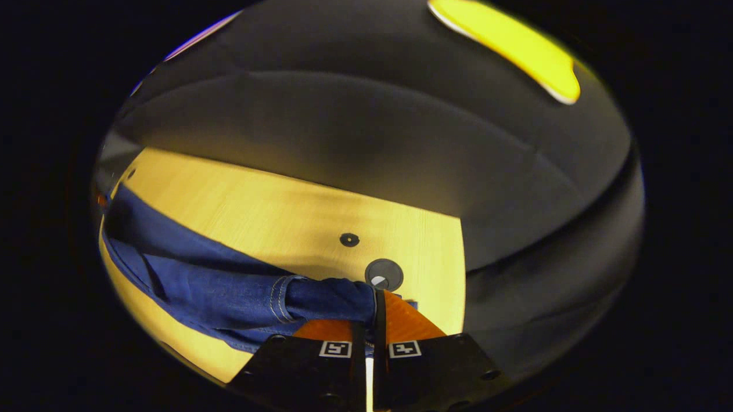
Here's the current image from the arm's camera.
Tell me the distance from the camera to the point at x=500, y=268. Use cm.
The camera is 44.8 cm from the point at x=500, y=268.
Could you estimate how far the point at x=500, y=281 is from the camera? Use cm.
That's 43.1 cm.
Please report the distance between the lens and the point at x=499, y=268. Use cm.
Depth: 45.1 cm.
